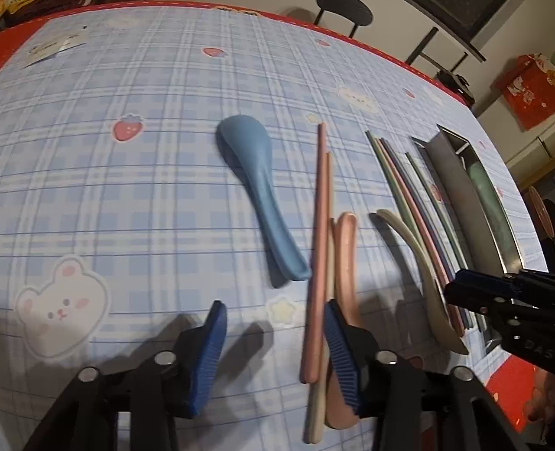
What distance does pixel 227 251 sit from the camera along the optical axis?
0.528 ft

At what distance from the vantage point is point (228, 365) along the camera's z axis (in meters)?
0.130

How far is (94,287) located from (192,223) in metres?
0.072

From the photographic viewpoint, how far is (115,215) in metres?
0.145

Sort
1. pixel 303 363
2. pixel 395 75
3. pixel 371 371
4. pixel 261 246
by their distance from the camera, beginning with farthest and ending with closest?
1. pixel 395 75
2. pixel 261 246
3. pixel 303 363
4. pixel 371 371

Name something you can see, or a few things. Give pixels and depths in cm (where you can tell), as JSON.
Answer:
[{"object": "pink chopstick", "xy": [319, 224], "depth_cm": 19.0}, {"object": "checked tablecloth", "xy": [102, 203], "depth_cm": 14.5}, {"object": "pink spoon", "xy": [345, 259], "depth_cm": 17.8}, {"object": "dark chair", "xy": [342, 6]}, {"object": "beige chopstick", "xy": [313, 423], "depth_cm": 12.6}, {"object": "blue spoon", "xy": [258, 180], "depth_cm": 18.2}]

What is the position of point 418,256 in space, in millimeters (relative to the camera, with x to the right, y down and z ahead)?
(119, 24, 202)

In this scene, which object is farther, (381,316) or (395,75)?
(395,75)

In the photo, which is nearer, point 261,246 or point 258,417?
point 258,417

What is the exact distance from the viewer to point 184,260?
149mm

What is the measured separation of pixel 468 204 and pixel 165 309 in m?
0.322

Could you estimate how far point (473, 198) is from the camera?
24.9 centimetres

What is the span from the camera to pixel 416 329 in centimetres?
18.3

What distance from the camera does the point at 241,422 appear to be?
11.6 cm

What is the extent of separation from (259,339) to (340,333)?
68mm

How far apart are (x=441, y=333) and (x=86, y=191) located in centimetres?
28.6

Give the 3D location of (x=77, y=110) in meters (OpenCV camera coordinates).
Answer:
(-0.172, -0.104, 0.167)

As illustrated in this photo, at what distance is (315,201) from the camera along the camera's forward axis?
203 millimetres
